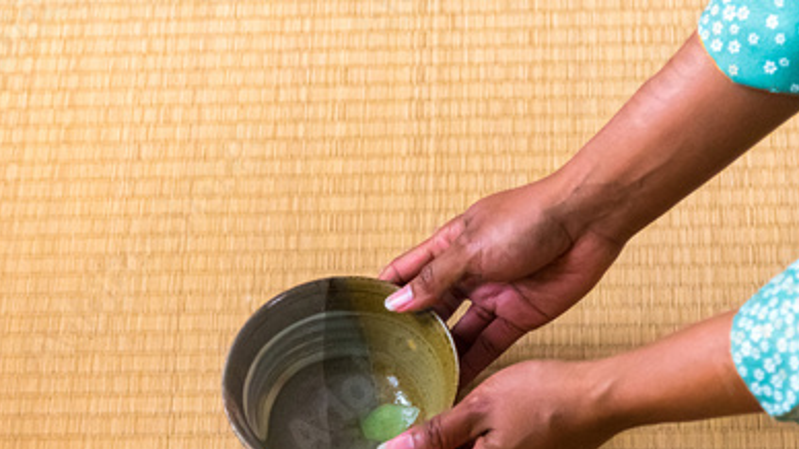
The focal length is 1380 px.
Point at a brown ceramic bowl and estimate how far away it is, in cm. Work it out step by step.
Pixel: (332, 377)
Edges: (233, 429), (443, 324)
Size in the image = √((443 - 233)² + (429 - 324)²) = 235 px
Real size ≈ 12.8 cm
Distance from the camera = focal length × real size / size in the image = 1380 × 12.8 / 235 = 75.2 cm
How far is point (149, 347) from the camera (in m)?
0.795
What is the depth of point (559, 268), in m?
0.750
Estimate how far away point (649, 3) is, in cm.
87.8
